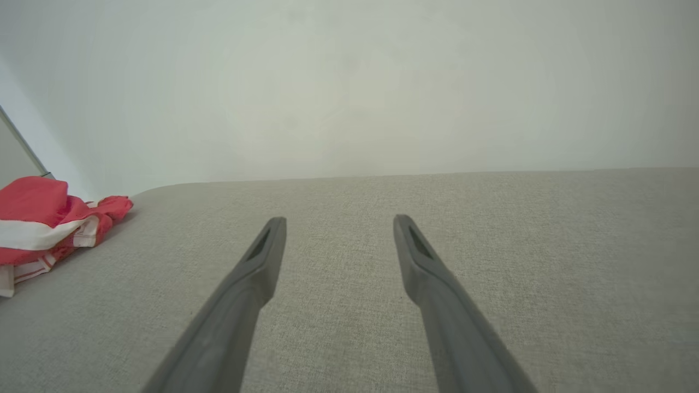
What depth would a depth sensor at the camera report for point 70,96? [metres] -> The z-distance from the camera to point 70,96 is 0.716 m.
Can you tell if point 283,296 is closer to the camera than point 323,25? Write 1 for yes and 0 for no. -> 1
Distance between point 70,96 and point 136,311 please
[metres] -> The 3D distance between point 70,96 and point 136,311 comes to 0.898 m.
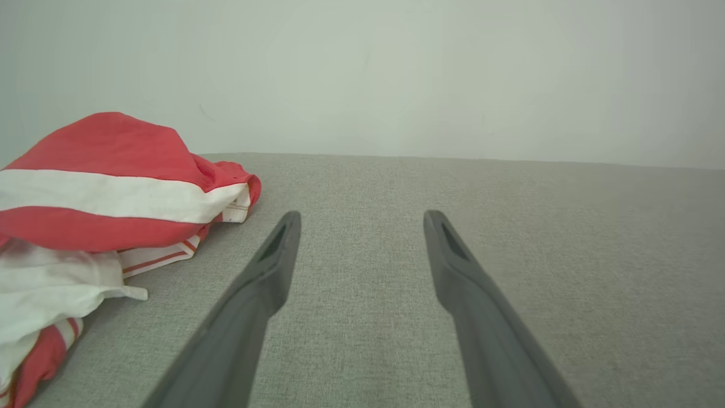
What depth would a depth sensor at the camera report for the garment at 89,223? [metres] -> The z-distance from the camera to the garment at 89,223 is 0.201 m.
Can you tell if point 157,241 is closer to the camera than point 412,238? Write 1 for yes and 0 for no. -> 1
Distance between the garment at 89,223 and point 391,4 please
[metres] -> The 3D distance between the garment at 89,223 and point 391,4 comes to 0.543 m.
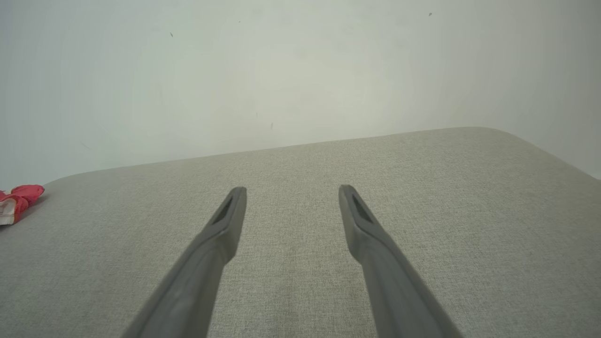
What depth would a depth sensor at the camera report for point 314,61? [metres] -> The z-distance from the camera to point 314,61 is 0.538 m.
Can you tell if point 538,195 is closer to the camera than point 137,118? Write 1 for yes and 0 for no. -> 1
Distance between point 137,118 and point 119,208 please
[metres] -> The 3D distance between point 137,118 and point 119,208 comes to 0.416 m.
